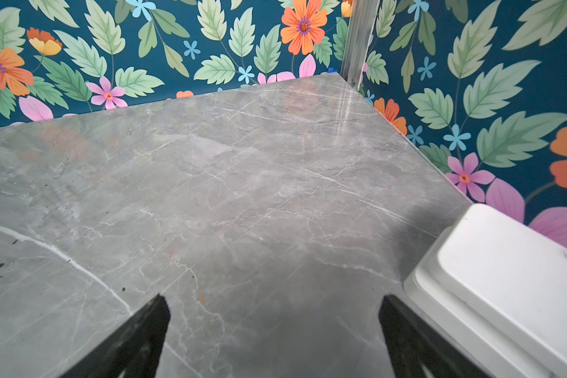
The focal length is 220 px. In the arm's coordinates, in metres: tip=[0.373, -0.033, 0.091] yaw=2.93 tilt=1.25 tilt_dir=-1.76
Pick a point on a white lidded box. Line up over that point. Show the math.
White lidded box: at (500, 280)
Spot straight below the gripper: (278, 345)
Gap right in the image ≈ 0.131 m
Gap up in the image ≈ 0.019 m
Image right, in the arm's axes = (cos(yaw), sin(yaw)) = (cos(2.93), sin(2.93)) = (-0.978, 0.210)
Image up, in the arm's axes = (-sin(yaw), cos(yaw)) = (-0.210, -0.978)
Move = gap right × image right + gap up × image up = 0.131 × (-0.978, 0.210) + 0.019 × (-0.210, -0.978) = (-0.132, 0.009) m
New position = tip + move = (0.373, -0.033) + (-0.132, 0.009) = (0.241, -0.024) m
Length of the move = √((-0.132)² + 0.009²) = 0.132 m
Lined up before moving (within 0.02 m)? 0.132 ≥ 0.02, so no
